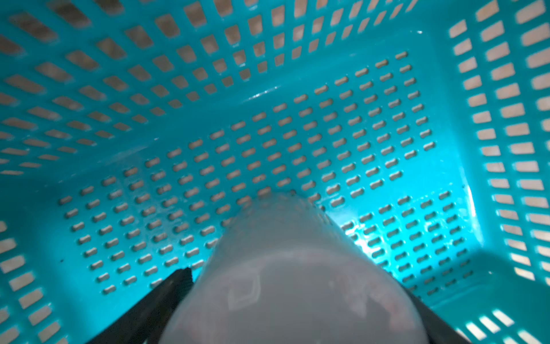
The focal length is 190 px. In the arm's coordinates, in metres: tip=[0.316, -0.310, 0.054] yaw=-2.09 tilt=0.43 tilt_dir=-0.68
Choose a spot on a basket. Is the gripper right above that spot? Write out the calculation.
Basket: pixel (174, 109)
Where the gripper would land: (273, 243)
Offset right in the picture ≈ -0.059 m
Offset up in the picture ≈ 0.084 m
Picture right, in the arm's axes = (cos(yaw), sin(yaw)) = (cos(-2.09), sin(-2.09)) = (-0.496, -0.868)
Picture up, in the arm's axes = (-sin(yaw), cos(yaw)) = (0.868, -0.496)
Move = offset right × picture right + offset up × picture up = -0.059 × (-0.496, -0.868) + 0.084 × (0.868, -0.496) = (0.102, 0.010) m
Target = tip + move = (0.316, -0.310) + (0.102, 0.010) = (0.418, -0.300) m
Length of the move = √(0.102² + 0.010²) = 0.102 m
Lined up (within 0.02 m)? 0.102 ≥ 0.02, so no
